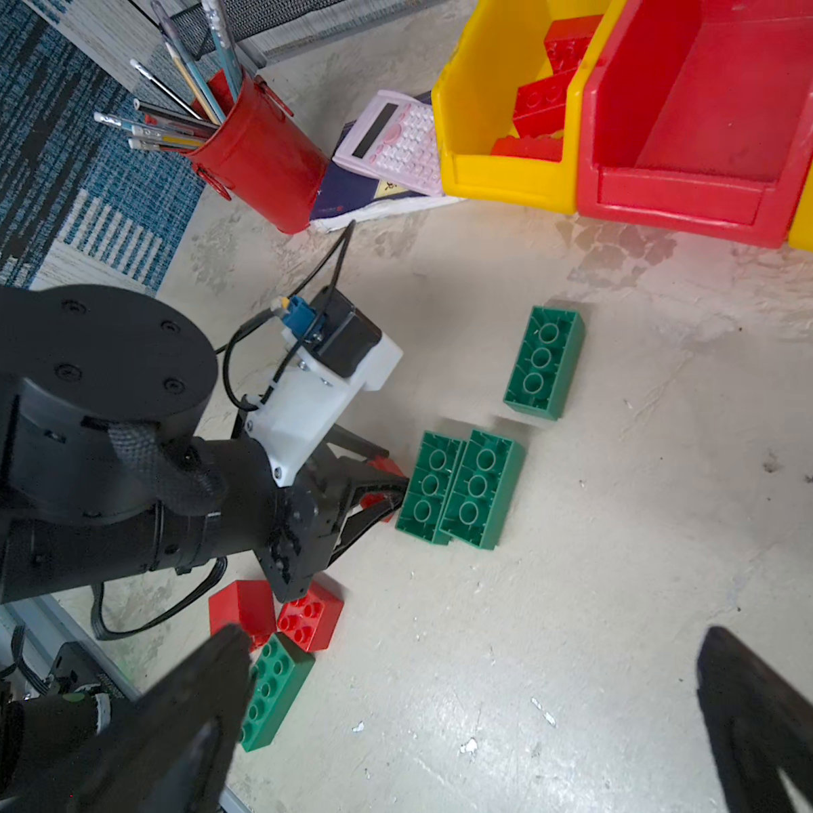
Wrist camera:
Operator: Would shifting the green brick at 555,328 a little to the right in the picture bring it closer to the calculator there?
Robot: no
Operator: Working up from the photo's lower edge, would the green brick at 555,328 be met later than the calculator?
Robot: no
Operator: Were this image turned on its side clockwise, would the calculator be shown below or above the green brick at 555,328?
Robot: above
